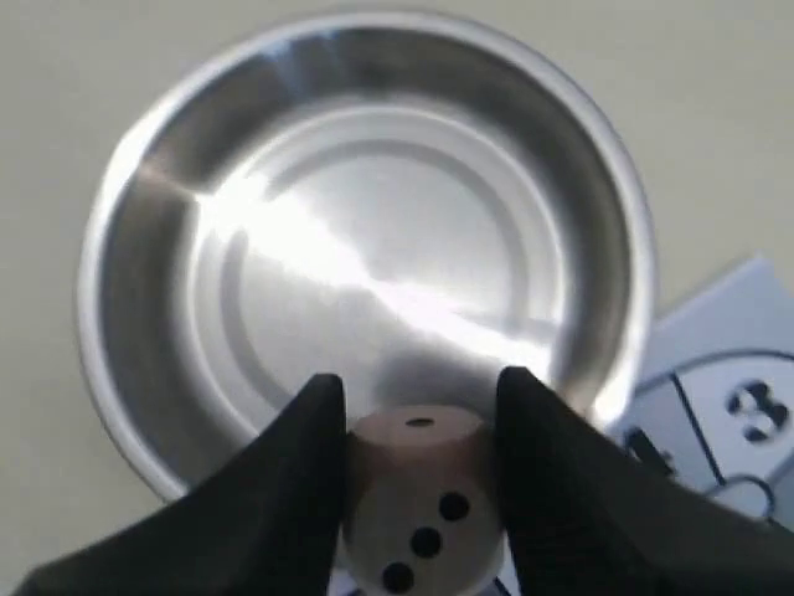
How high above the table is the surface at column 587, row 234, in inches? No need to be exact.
1 in
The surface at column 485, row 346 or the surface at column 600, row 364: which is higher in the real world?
The surface at column 600, row 364
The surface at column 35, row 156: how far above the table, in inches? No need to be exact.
0 in
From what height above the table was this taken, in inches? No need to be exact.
9 in
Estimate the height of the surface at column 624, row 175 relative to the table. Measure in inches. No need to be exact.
2 in
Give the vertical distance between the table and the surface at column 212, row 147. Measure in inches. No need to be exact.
1 in
